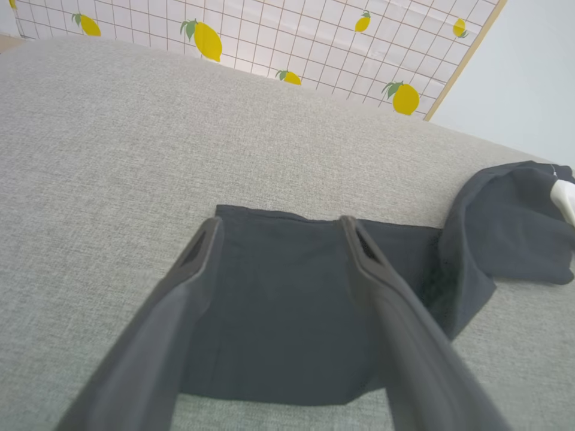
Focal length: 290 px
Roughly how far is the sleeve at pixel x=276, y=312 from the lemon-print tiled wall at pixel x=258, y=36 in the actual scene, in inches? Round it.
31

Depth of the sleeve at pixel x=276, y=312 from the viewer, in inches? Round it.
6

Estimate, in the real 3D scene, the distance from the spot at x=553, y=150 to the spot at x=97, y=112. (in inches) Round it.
59

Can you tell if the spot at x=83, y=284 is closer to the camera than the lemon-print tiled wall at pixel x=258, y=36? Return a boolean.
true

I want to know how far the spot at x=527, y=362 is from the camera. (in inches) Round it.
7

